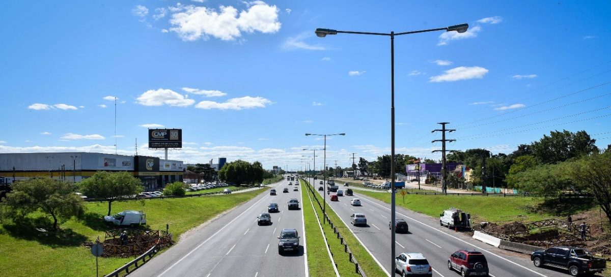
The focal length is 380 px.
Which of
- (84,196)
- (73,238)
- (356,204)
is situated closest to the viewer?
(73,238)

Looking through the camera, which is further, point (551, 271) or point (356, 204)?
point (356, 204)

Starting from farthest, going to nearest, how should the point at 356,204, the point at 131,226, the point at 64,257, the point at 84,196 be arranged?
the point at 356,204 > the point at 84,196 > the point at 131,226 > the point at 64,257

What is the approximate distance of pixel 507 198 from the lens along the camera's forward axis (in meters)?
56.8

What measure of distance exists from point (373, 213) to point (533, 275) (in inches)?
1464

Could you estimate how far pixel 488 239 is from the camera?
35.9 meters

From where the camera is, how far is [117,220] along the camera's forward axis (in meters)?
45.2

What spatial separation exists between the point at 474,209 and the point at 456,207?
102 inches

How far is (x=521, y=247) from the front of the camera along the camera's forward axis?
31219 mm

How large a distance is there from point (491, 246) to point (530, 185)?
19047 millimetres

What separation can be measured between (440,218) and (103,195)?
140ft

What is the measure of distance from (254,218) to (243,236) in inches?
599

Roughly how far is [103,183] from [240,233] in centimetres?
2070

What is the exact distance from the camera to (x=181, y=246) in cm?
3428

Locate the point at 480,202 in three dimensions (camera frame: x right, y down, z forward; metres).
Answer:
(26.48, 9.69, 57.84)

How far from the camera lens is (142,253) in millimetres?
32281

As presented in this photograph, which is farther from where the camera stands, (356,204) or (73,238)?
(356,204)

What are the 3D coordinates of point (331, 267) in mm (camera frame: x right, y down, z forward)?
(1583, 7964, 23594)

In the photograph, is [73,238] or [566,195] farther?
[566,195]

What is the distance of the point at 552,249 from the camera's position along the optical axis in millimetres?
25484

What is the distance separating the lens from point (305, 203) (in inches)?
2943

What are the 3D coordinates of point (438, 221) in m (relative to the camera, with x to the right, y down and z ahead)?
(18.00, 11.33, 52.00)

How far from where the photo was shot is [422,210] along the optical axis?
63.0 metres
